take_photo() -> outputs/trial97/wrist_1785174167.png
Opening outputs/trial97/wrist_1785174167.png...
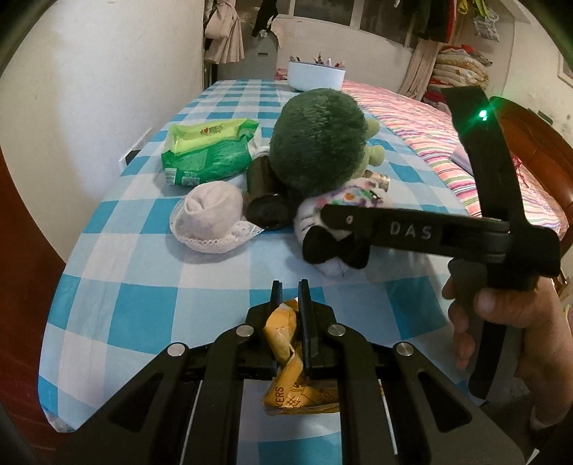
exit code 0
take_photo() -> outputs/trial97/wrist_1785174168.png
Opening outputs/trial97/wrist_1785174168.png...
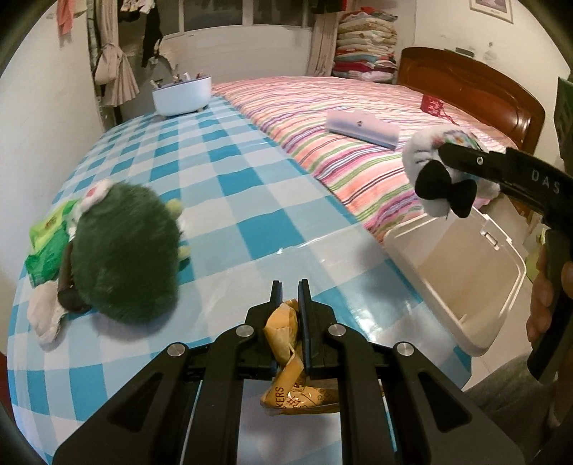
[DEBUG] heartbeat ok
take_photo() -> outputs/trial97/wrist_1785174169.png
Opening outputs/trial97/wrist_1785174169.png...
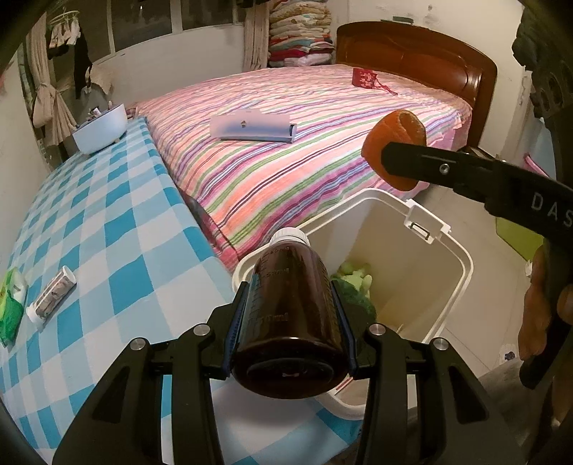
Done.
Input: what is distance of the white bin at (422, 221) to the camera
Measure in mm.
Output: 233
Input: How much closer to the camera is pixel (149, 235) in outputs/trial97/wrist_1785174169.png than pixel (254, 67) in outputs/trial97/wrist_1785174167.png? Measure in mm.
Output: 1323
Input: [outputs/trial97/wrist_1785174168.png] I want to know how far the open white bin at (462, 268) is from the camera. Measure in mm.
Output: 290
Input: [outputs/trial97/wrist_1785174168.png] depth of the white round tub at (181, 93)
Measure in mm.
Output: 529
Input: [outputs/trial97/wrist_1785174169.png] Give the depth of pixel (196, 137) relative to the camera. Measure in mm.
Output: 415
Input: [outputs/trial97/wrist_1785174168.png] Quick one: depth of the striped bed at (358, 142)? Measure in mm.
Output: 387
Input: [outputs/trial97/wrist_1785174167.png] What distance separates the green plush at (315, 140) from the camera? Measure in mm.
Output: 147
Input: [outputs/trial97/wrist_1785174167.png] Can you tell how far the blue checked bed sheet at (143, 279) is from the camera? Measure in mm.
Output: 153
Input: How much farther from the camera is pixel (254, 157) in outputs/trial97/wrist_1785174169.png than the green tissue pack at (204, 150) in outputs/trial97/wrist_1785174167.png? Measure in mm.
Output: 77
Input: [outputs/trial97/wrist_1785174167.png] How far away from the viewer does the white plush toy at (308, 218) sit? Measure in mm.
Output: 173
